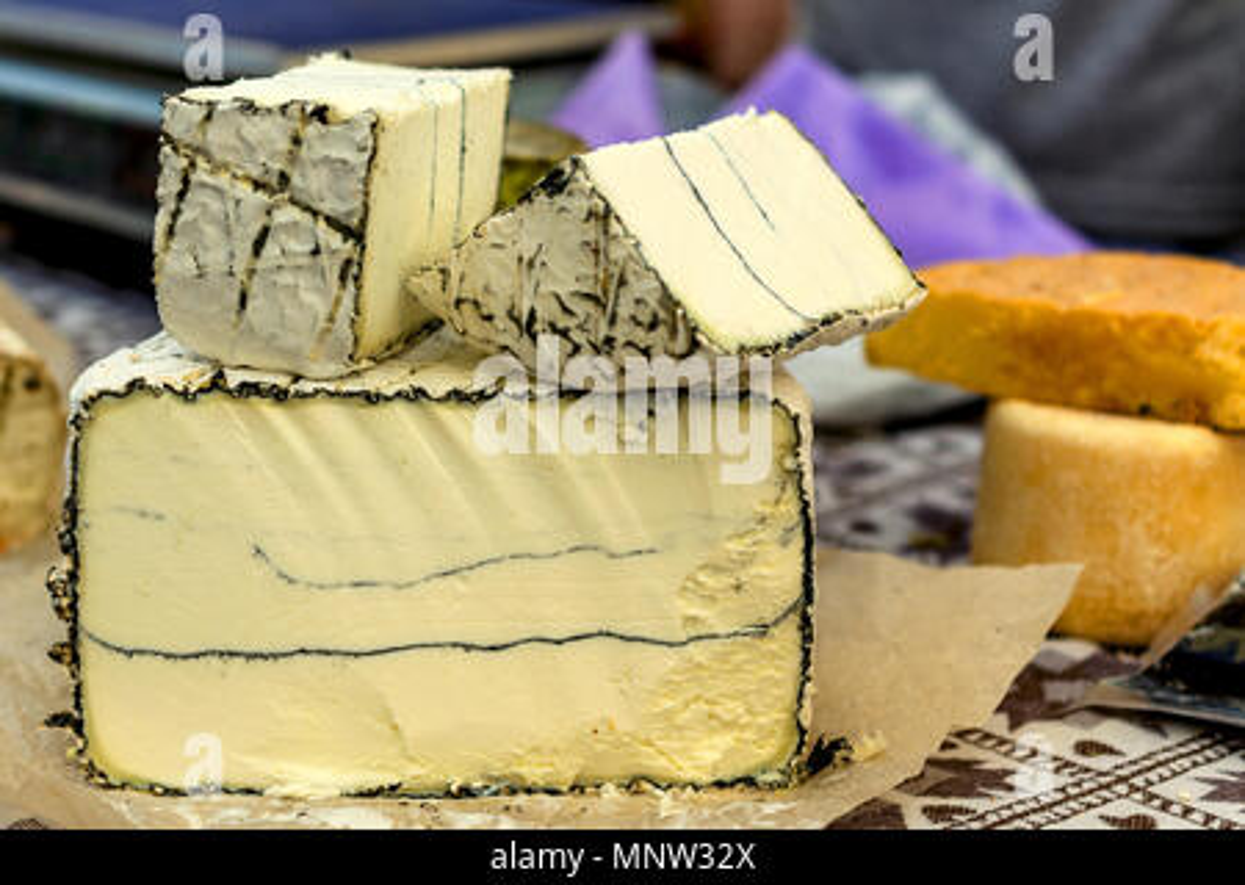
The actual length of the cheese with gray rind at x=421, y=584 is close to 0.19 meters.
Measured from the camera, the cheese with gray rind at x=421, y=584 is 0.66 meters away.
